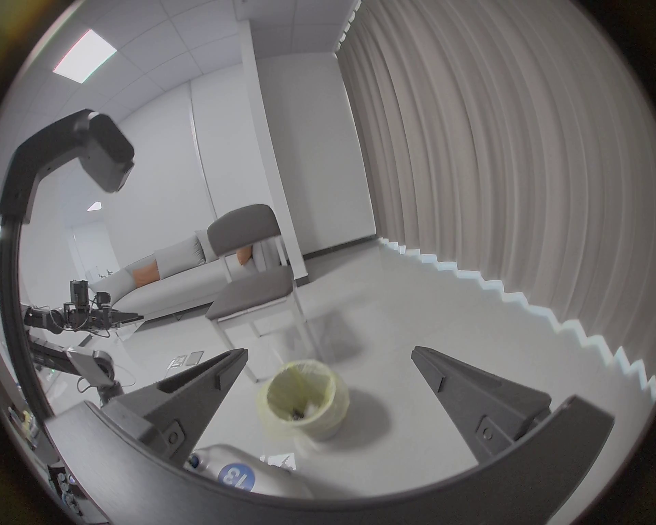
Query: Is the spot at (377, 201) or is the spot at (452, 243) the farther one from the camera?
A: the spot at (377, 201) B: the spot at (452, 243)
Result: A: the spot at (377, 201)
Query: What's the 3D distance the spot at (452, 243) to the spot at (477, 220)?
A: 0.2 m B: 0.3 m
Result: B: 0.3 m
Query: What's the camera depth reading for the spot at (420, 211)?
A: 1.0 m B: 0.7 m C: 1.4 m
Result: C: 1.4 m
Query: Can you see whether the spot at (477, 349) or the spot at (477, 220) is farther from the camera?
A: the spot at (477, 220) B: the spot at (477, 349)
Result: A: the spot at (477, 220)
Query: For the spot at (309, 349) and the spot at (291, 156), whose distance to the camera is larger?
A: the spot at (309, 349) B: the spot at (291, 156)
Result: B: the spot at (291, 156)
